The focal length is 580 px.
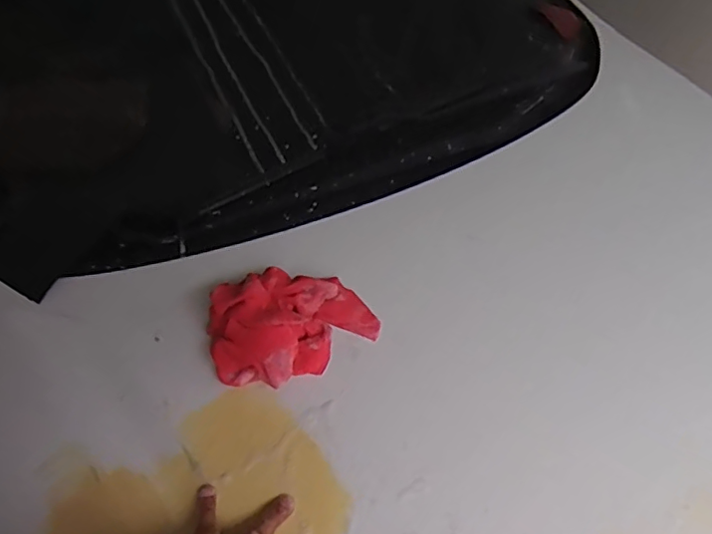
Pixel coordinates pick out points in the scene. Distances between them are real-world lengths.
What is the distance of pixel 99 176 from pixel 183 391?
29.6 centimetres

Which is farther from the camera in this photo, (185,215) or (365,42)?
(365,42)

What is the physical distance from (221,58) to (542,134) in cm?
52.6

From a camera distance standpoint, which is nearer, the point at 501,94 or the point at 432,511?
the point at 432,511

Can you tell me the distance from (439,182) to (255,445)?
0.439 meters

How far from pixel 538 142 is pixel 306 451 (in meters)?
0.616

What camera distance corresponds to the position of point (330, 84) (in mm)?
928

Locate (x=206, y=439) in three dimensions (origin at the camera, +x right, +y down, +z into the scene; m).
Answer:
(-0.145, 0.168, 0.552)

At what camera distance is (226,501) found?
53.2 centimetres

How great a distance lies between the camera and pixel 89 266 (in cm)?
73.9

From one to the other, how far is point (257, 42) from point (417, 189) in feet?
1.307

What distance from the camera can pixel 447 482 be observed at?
0.544 m

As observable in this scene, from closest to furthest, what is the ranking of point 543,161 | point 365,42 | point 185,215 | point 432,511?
point 432,511, point 185,215, point 543,161, point 365,42

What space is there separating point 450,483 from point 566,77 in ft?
2.791

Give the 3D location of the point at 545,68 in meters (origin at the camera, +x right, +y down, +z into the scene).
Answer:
(0.349, -0.369, 1.088)

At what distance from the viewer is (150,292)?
61.6 cm

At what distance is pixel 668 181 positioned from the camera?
965mm

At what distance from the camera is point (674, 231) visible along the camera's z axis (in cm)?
92.5

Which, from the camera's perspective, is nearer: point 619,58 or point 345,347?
point 345,347

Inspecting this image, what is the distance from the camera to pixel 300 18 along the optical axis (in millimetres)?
1015

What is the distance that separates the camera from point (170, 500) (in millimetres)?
518

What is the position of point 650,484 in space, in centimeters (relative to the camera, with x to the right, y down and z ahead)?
(28.3, 21.0, 57.1)

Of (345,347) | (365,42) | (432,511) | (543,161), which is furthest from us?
(365,42)
